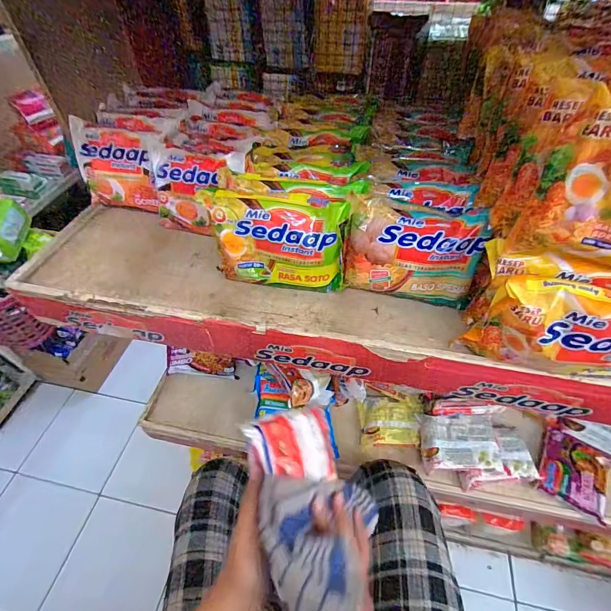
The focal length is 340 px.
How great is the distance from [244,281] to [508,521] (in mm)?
879

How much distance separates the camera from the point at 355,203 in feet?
1.056

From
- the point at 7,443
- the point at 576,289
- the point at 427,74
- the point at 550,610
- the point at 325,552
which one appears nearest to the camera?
the point at 576,289

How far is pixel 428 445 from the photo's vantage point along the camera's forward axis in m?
0.627

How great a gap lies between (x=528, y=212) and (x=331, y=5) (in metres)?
0.436

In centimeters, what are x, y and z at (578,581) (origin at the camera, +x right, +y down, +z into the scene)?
(71.9, 72.6, 90.4)

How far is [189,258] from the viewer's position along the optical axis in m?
0.424

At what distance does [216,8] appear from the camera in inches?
19.92

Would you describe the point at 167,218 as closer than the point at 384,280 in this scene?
No

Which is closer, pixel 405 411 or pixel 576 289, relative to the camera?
pixel 576 289

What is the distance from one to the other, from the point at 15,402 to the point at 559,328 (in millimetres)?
1658

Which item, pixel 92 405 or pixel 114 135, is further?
pixel 92 405

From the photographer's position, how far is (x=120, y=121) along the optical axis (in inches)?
17.99

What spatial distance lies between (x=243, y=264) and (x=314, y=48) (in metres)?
0.393

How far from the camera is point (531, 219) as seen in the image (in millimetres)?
257

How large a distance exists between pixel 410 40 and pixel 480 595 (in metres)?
1.270

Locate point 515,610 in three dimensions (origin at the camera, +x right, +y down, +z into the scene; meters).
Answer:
(0.544, 0.788, 0.888)

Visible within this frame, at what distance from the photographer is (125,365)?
4.667 feet

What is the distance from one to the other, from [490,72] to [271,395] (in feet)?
1.876

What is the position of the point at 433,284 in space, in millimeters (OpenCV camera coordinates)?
(128, -21, 343)

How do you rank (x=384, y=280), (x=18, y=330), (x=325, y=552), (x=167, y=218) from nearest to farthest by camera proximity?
(x=325, y=552)
(x=384, y=280)
(x=167, y=218)
(x=18, y=330)

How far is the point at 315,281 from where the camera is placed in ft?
1.175

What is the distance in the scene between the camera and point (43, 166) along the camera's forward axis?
1333 mm
